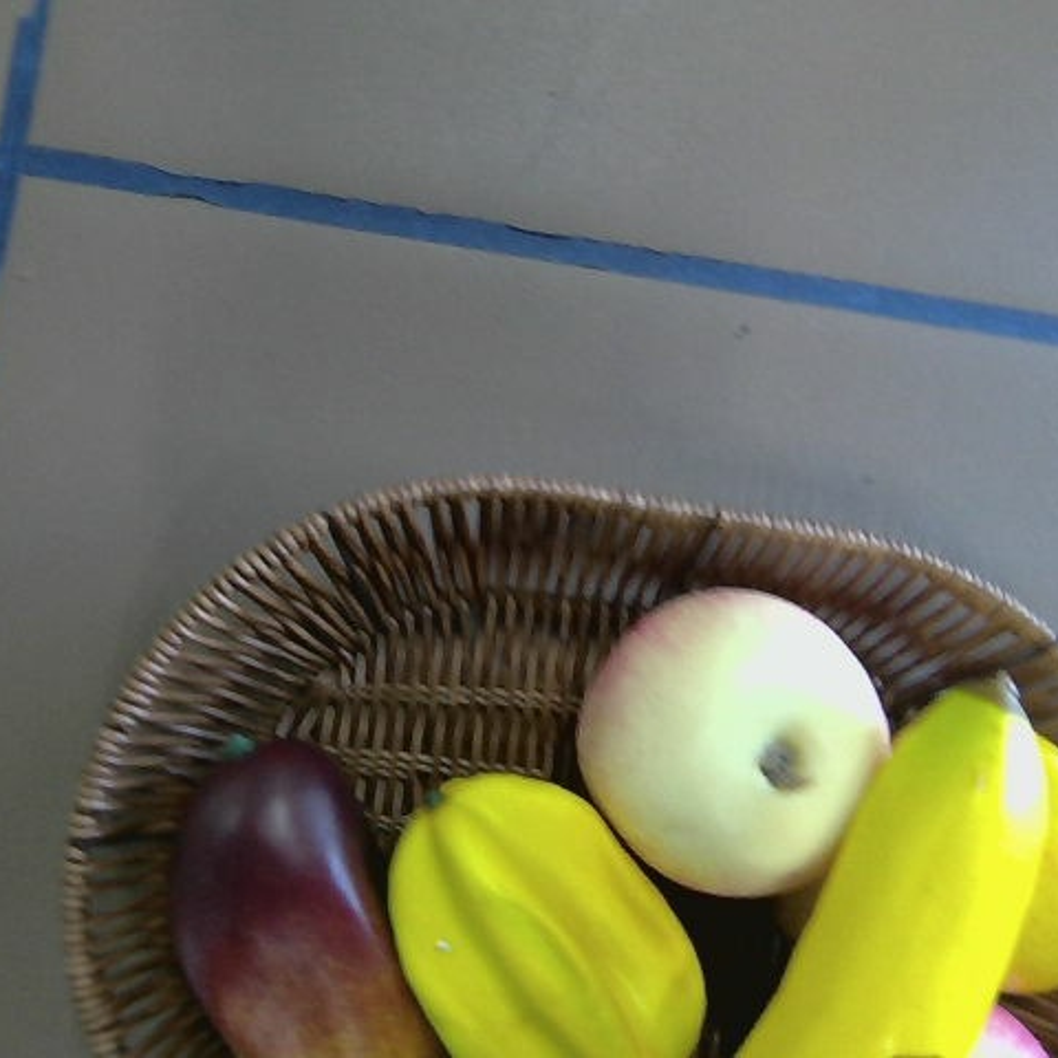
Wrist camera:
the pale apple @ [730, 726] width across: 2.8 in
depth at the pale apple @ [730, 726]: 9.9 in
